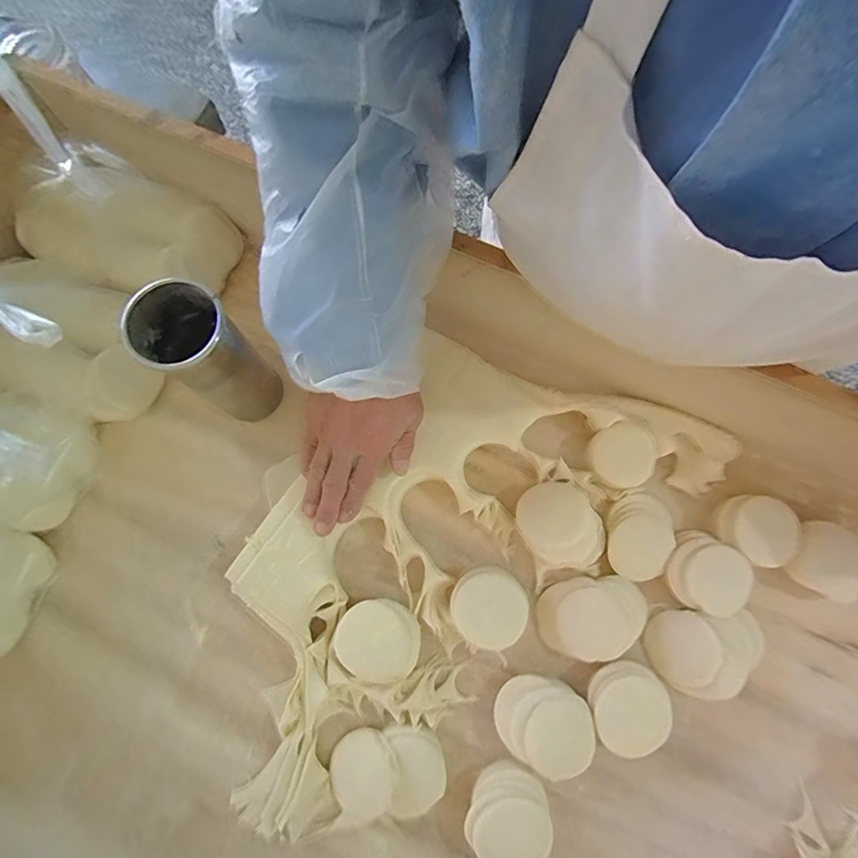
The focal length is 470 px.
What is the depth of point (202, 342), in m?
0.358
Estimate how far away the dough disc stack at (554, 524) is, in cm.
41.9
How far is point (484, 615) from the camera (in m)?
0.396
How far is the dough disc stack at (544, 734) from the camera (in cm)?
38.4
